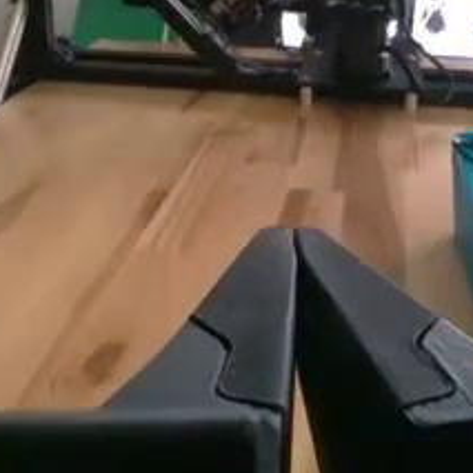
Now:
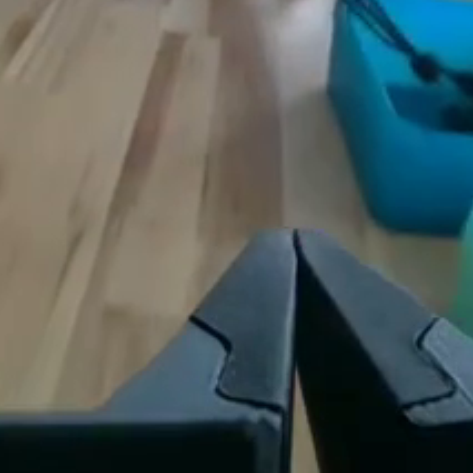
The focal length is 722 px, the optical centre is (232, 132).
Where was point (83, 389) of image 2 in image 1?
out of view
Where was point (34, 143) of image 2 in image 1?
[160, 308]
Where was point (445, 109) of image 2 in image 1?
out of view
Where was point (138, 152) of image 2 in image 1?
hidden
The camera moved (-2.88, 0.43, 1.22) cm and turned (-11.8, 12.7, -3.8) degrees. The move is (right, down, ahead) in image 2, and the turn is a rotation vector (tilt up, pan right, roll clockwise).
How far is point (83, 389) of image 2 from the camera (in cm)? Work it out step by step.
In image 1: out of view, so can't triangulate
Depth ~ 27.1 cm
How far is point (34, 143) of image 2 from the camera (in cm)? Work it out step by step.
In image 1: (160, 308)
Lens distortion: small
Without the rotation = (160, 308) rotated by (11.8, -12.7, 3.8) degrees = (-11, 150)
Shift in x = -11 - 34 = -45 px
Pixels from centre = -11 - 232 = -243 px
Depth = (focal length * move right - pixels from centre * move ahead) / shift = (722 * (-2.88) - (-243) * 1.22) / (-45) = (-2079.36 - (-296.46)) / (-45) = -1782.9 / (-45) = 39.6 cm
